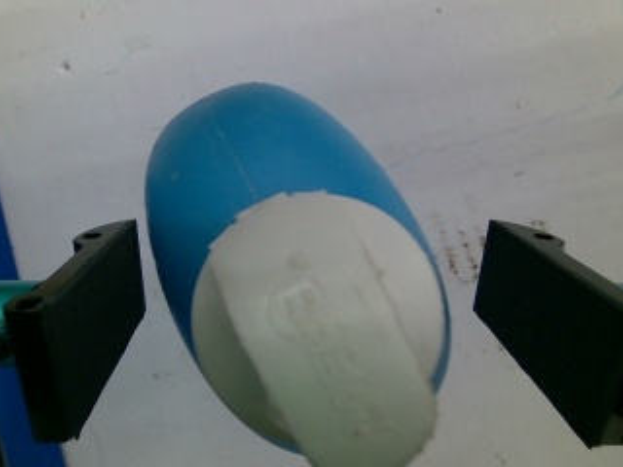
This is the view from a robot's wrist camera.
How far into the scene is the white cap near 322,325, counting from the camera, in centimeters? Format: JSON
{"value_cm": 6.2}
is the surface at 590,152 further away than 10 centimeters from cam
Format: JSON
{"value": true}
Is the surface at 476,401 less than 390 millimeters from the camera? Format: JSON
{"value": true}
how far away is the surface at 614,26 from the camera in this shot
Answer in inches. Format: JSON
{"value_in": 10.2}
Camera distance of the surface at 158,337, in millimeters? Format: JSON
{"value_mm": 237}
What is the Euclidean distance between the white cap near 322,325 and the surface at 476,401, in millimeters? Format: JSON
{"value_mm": 225}
